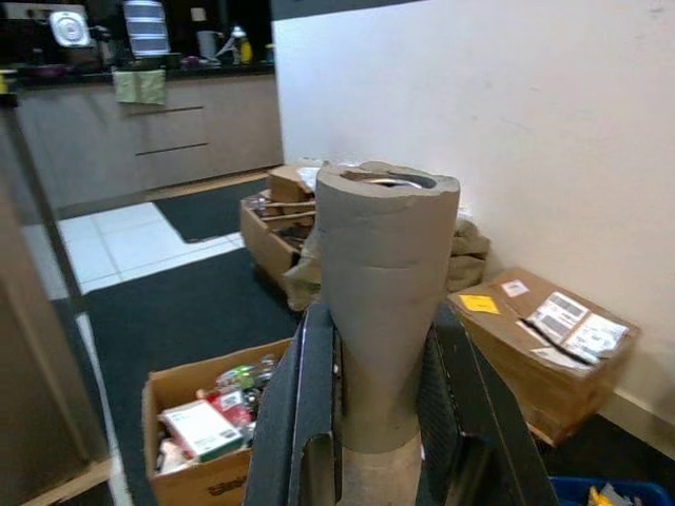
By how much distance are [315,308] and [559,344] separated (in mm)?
1146

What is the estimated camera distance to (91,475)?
3.469 feet

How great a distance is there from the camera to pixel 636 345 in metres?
1.055

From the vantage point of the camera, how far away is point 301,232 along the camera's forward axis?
1561 mm

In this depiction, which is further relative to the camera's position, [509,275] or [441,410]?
[509,275]

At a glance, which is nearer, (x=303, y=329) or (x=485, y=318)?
(x=303, y=329)

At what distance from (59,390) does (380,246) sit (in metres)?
1.116

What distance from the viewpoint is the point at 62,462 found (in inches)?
39.58

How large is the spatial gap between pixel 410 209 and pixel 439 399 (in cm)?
3.4

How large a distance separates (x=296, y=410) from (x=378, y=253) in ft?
0.092

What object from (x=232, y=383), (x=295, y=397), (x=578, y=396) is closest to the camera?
(x=295, y=397)

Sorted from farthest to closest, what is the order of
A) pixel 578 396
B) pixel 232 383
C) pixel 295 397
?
pixel 232 383
pixel 578 396
pixel 295 397

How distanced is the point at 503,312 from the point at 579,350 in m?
0.191

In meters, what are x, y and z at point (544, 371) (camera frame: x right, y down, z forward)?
(0.456, 0.276, 0.939)

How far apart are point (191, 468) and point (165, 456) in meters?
0.120

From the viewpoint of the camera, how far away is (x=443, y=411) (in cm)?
7.3

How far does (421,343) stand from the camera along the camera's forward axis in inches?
3.16

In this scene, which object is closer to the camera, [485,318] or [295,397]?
[295,397]

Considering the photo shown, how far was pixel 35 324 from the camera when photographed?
34.40 inches

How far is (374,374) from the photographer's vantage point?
0.268 ft

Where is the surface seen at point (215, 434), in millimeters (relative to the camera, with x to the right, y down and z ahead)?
(-279, 432, 978)

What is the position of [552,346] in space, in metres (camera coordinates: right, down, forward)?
(0.527, 0.246, 1.048)

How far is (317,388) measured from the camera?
6.9 cm
